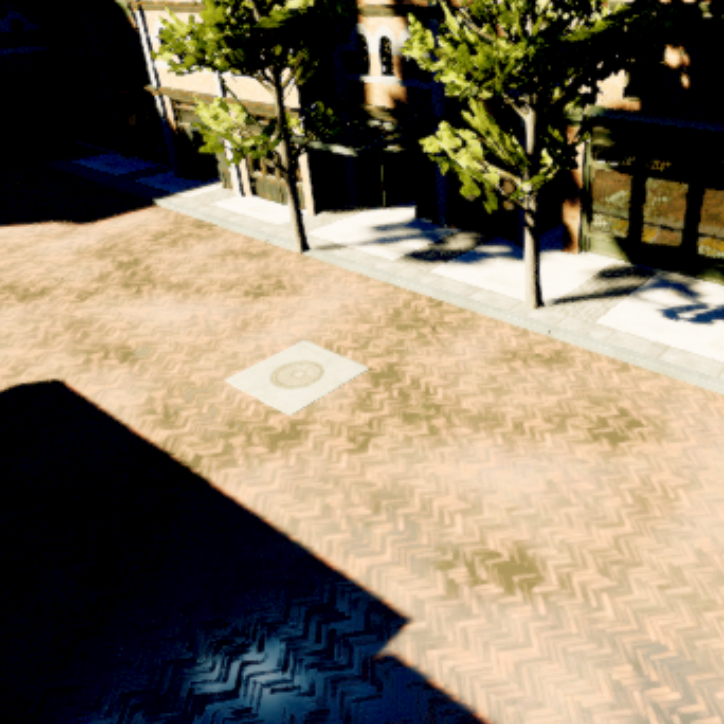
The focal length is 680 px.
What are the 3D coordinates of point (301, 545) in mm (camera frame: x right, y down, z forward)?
(-756, 2616, 10259)

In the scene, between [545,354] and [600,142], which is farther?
[600,142]

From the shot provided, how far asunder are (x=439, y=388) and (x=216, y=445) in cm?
415

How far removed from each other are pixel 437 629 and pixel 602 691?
211cm

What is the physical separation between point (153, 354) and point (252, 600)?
7.63 meters

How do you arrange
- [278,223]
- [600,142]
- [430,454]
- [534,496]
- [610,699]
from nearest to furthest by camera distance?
[610,699], [534,496], [430,454], [600,142], [278,223]

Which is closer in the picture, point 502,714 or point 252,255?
point 502,714

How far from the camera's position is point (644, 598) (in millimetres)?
8517

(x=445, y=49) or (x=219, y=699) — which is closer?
(x=219, y=699)

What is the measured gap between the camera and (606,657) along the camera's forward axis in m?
7.92

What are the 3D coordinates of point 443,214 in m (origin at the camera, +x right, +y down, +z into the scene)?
(2.61, -4.52, 20.38)

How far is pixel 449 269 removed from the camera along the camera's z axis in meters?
17.9

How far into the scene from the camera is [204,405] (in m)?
13.8

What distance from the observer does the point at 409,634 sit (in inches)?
342

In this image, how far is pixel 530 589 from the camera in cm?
893

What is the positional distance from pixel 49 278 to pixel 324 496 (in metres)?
12.6

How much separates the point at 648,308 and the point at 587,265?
9.17 ft

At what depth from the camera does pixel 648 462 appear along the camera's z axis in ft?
35.1

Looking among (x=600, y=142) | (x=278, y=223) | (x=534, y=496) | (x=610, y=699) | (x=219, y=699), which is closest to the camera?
(x=610, y=699)

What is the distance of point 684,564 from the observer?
8.86 meters

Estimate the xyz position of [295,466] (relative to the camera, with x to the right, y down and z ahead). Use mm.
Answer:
(-984, 1719, 11807)

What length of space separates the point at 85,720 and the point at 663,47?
16113mm

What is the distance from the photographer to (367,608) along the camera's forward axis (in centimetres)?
912
